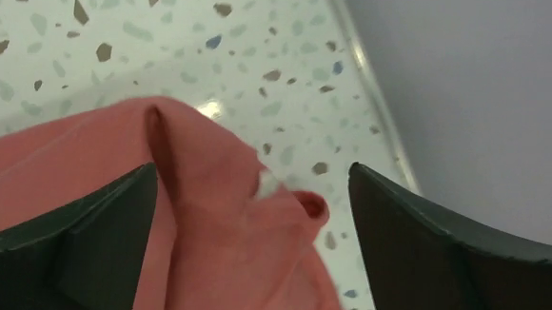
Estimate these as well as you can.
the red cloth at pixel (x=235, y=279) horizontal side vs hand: left
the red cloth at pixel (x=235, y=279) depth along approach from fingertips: 1.3 inches
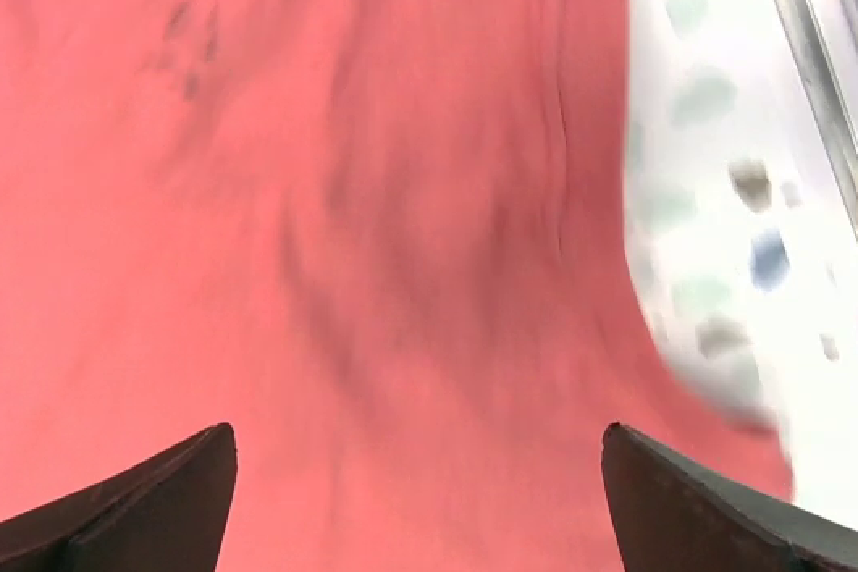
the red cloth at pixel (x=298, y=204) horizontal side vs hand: left
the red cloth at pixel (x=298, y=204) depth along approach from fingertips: 4.1 inches
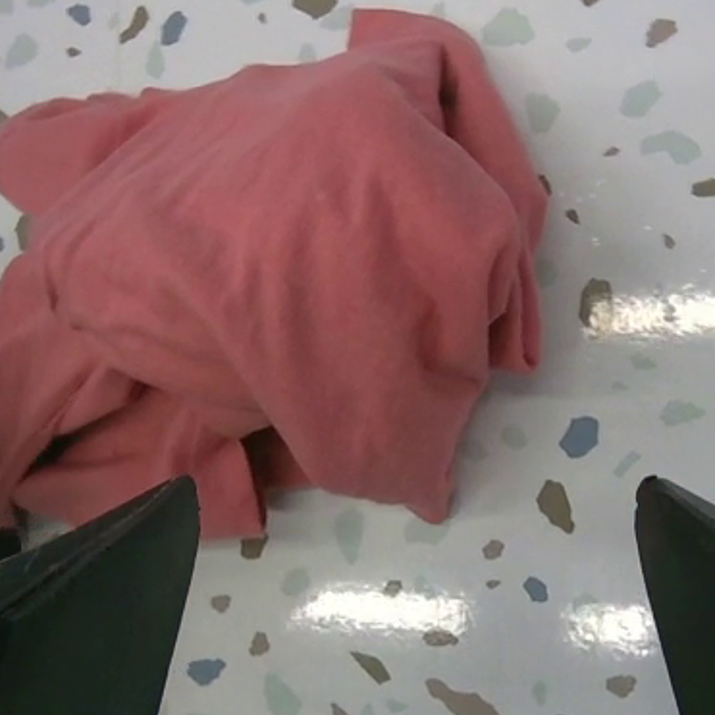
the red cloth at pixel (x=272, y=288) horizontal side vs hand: left
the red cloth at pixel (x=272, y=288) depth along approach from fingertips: 2.9 inches
